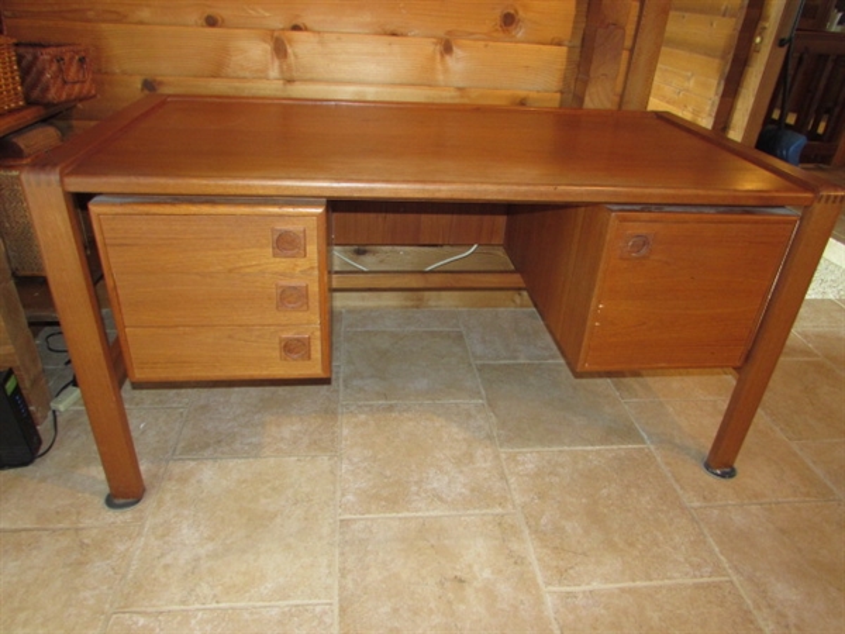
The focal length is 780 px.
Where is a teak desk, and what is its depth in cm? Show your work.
Position in the image: (304, 158)
Endpoints: (40, 237), (828, 237)
Apparent span = 828 − 40 = 788 px
Actual span ≈ 166.7 cm
Depth = focal length × actual span ÷ apparent span = 780 × 166.7 ÷ 788 = 165.0 cm
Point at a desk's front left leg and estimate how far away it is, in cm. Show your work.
Position in the image: (85, 330)
Endpoints: (37, 166), (130, 505)
Apparent span = √((130 − 37)² + (505 − 166)²) = 352 px
Actual span ≈ 70.9 cm
Depth = focal length × actual span ÷ apparent span = 780 × 70.9 ÷ 352 = 157.1 cm
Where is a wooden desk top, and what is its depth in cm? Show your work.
Position in the image: (424, 152)
Endpoints: (92, 147), (807, 186)
Apparent span = √((807 − 92)² + (186 − 147)²) = 716 px
Actual span ≈ 154.6 cm
Depth = focal length × actual span ÷ apparent span = 780 × 154.6 ÷ 716 = 168.4 cm
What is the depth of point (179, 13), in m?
2.094
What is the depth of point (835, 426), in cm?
223.1
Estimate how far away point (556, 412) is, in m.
2.195
